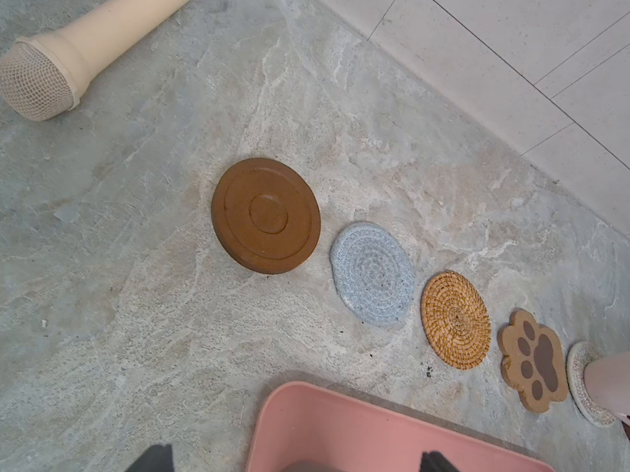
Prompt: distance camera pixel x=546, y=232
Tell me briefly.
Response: Along the camera's viewing axis, pixel x=546, y=232 is 559 millimeters out.

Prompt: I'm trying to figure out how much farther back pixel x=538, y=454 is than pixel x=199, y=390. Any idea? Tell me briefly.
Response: With pixel x=199, y=390 set to zero depth, pixel x=538, y=454 sits at 142 millimeters.

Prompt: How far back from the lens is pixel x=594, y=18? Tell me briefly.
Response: The camera sees pixel x=594, y=18 at a depth of 463 millimeters.

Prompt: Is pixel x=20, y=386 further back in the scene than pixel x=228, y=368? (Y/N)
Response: N

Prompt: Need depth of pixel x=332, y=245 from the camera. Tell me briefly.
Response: Pixel x=332, y=245 is at a depth of 363 millimeters.

